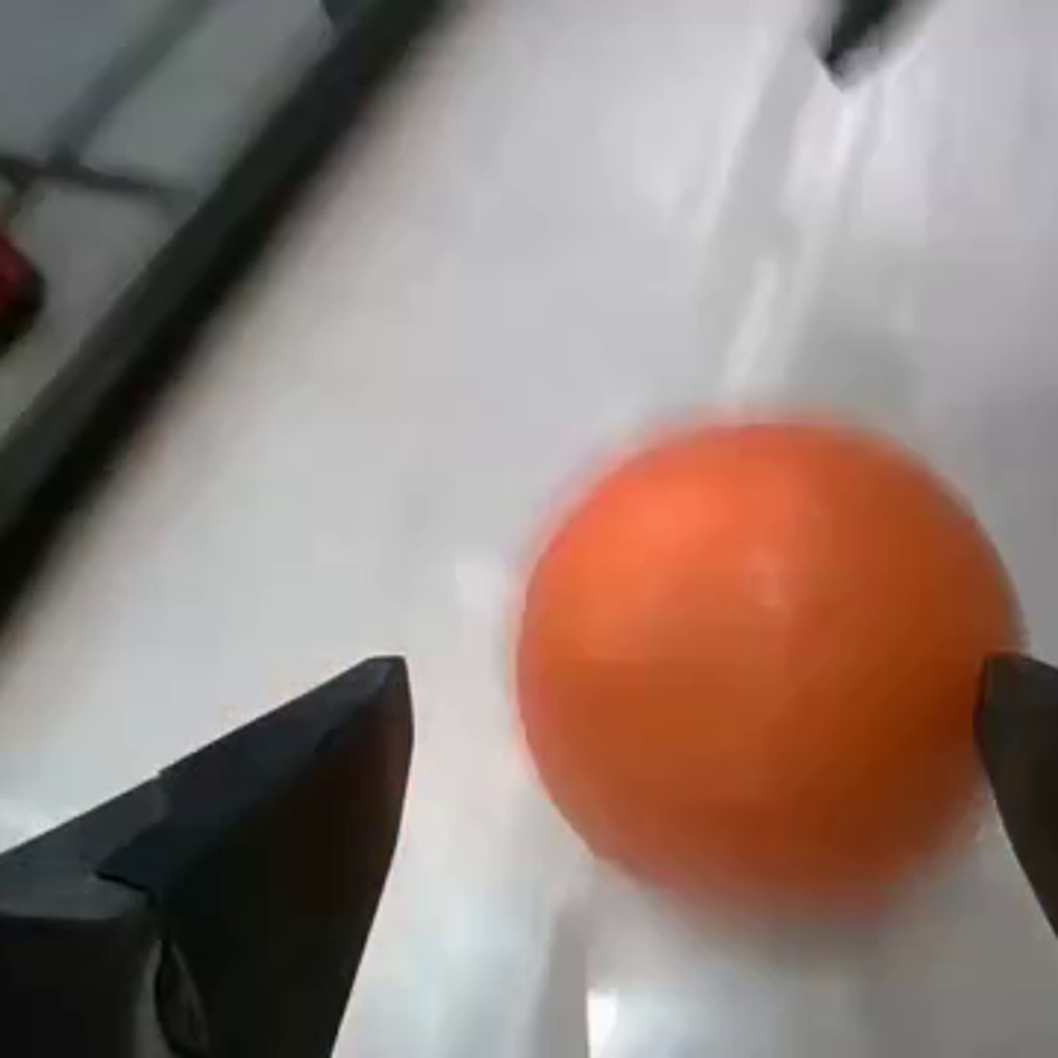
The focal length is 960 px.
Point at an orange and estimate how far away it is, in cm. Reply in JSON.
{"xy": [768, 618], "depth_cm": 11.4}
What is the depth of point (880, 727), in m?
0.11
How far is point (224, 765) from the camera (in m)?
0.08
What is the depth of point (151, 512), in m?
0.22
